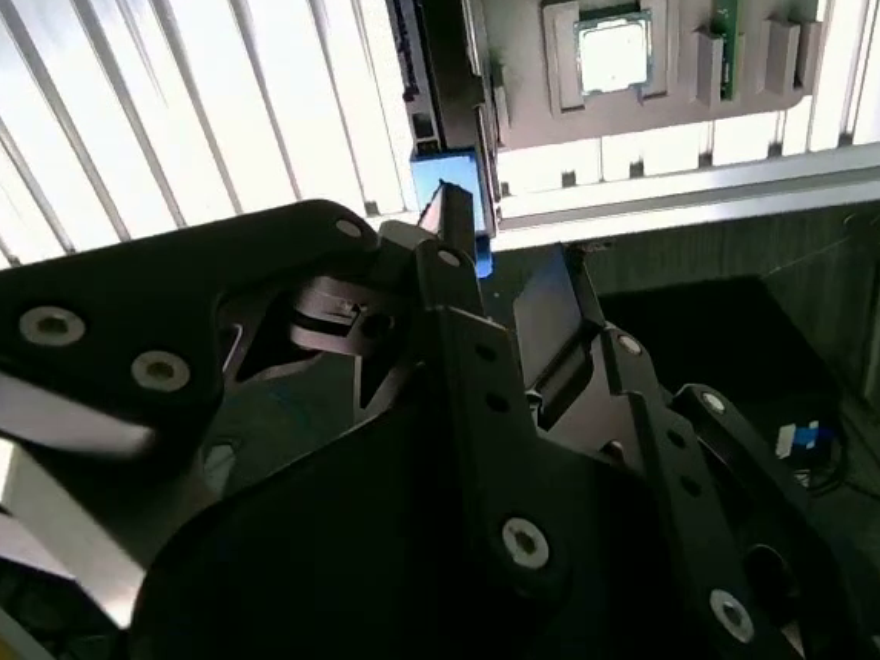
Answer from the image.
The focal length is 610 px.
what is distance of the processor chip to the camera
~29.6 centimetres.
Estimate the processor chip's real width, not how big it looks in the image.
~3.5 centimetres.
